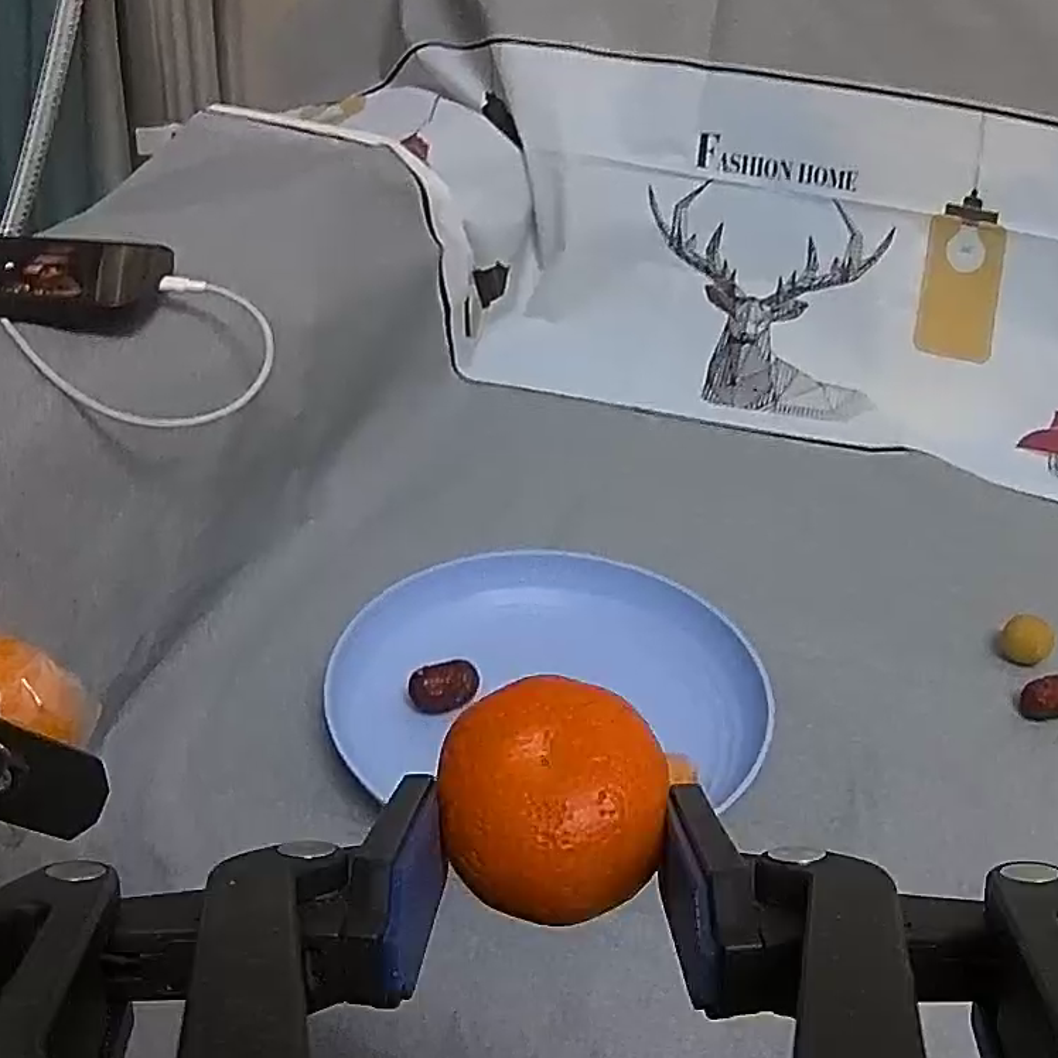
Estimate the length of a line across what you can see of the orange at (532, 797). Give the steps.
Physical size ≈ 3.0 cm
Edges: (438, 783), (666, 818)
Apparent size = √((666 - 438)² + (818 - 783)²) = 231 px
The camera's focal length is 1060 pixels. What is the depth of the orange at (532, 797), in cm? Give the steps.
Depth = focal length × physical size / apparent size = 1060 × 3.0 / 231 = 13.8 cm
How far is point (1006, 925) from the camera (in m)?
0.08
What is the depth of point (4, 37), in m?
0.90
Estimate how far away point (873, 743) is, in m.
0.48
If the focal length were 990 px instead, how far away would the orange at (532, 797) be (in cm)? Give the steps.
Depth = focal length × physical size / apparent size = 990 × 3.0 / 231 = 12.9 cm
